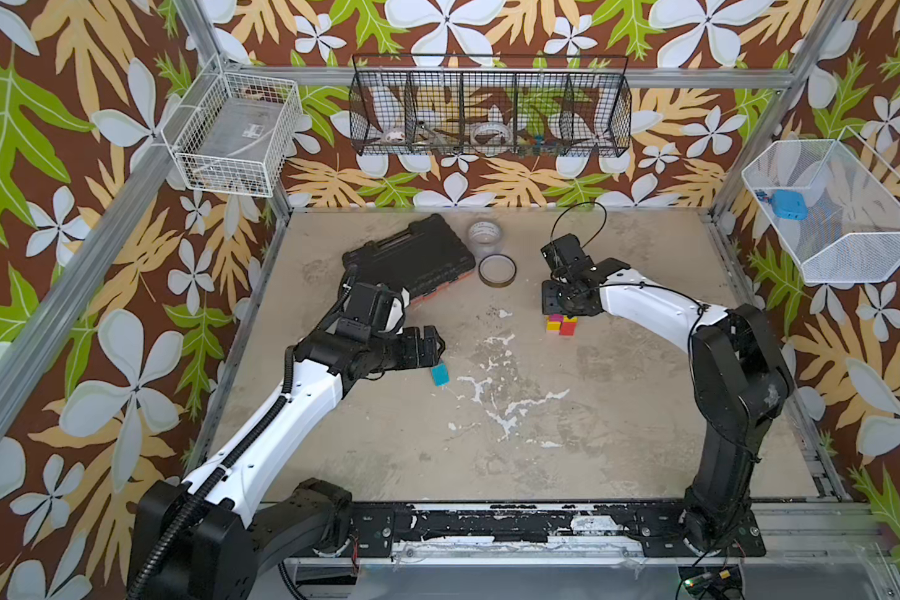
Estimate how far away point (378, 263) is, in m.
1.058
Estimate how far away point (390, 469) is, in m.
0.823
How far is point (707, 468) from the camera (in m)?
0.616
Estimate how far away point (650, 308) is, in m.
0.598
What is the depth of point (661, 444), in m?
0.850
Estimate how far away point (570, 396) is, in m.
0.911
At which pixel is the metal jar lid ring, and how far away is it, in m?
(493, 266), 1.105 m
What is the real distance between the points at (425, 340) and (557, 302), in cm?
27.4
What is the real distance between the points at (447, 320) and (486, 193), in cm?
38.6
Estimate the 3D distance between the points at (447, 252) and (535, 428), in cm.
43.8
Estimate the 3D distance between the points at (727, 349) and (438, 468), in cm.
55.1
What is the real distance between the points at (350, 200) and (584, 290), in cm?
78.0
